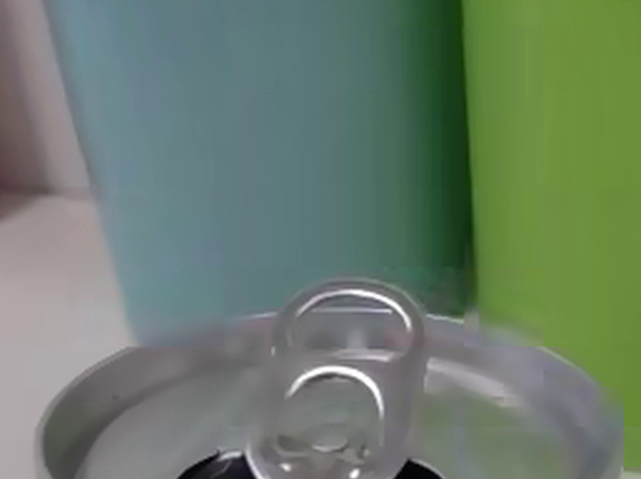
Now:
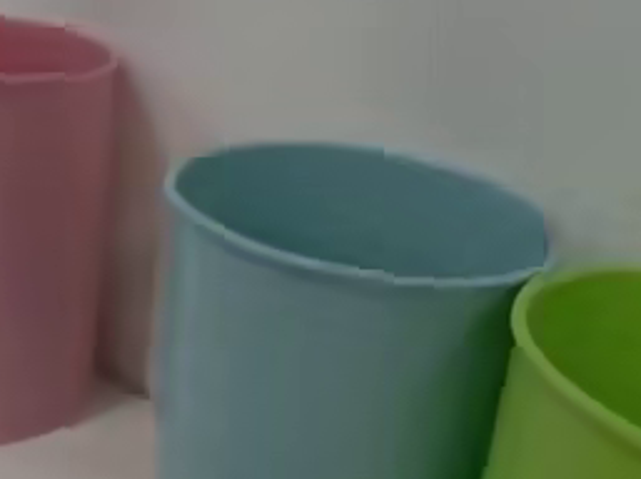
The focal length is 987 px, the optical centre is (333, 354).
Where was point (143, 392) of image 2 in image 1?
[47, 189]
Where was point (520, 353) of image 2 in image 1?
out of view
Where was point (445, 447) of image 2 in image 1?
out of view
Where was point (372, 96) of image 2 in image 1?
out of view
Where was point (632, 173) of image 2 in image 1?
out of view
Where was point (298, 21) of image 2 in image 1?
out of view
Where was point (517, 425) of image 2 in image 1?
out of view
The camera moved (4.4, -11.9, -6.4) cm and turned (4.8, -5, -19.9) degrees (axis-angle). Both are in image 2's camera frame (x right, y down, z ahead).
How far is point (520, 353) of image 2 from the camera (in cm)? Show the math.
In image 1: out of view, so can't triangulate
Depth ≈ 31.1 cm
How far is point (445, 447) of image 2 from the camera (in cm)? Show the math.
In image 1: out of view, so can't triangulate
Depth ≈ 37.3 cm
